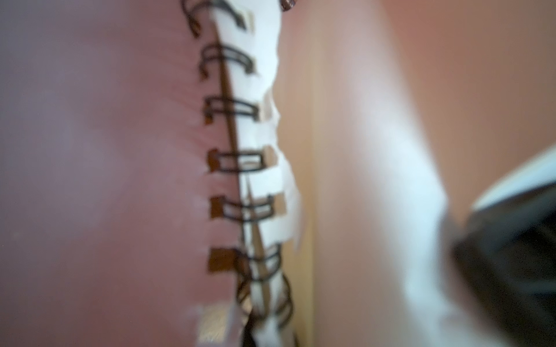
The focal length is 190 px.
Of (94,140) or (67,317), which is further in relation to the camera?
(94,140)

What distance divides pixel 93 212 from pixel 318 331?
5.33 inches

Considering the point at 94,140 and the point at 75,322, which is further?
the point at 94,140

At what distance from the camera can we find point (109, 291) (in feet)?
0.319

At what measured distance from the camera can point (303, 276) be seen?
0.119 metres

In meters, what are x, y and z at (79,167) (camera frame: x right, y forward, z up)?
(-0.107, 0.103, 0.000)

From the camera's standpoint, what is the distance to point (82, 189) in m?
0.102

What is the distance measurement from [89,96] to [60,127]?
0.022 m

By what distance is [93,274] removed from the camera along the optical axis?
9.6 centimetres

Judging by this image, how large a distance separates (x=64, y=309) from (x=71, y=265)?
0.017 m

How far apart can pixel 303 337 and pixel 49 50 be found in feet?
0.592

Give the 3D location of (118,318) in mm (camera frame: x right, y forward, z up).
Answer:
(-80, 96, -70)

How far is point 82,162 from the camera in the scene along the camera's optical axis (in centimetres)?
10.5

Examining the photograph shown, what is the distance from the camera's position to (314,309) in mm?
113

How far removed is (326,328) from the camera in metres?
0.110

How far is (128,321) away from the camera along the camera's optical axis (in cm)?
9.8

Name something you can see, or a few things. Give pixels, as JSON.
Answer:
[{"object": "wire spiral", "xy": [237, 162]}]
